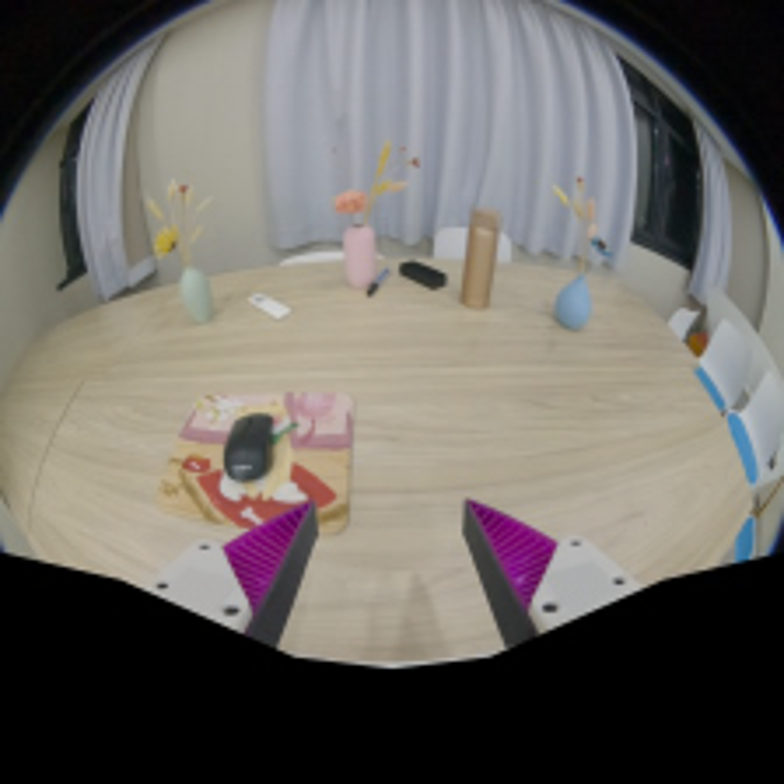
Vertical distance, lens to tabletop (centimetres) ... 31
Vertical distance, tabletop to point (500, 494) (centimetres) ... 0
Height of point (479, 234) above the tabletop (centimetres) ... 17
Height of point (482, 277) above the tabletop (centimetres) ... 8
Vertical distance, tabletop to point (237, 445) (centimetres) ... 4
